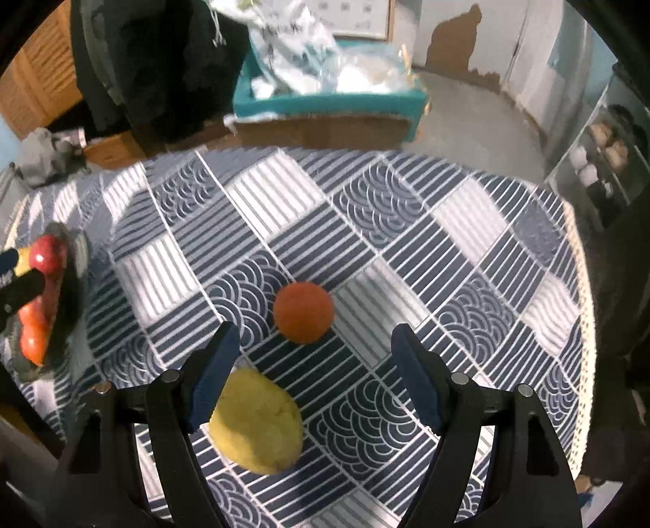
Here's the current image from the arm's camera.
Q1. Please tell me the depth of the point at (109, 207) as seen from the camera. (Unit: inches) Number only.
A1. 9.5

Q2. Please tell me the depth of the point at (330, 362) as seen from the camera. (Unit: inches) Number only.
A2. 7.5

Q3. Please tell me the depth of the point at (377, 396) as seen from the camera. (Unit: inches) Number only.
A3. 6.9

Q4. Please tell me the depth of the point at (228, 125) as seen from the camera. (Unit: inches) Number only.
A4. 15.5

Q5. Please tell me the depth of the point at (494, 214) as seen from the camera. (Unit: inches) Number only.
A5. 8.6

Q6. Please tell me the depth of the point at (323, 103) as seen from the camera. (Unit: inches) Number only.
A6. 14.0

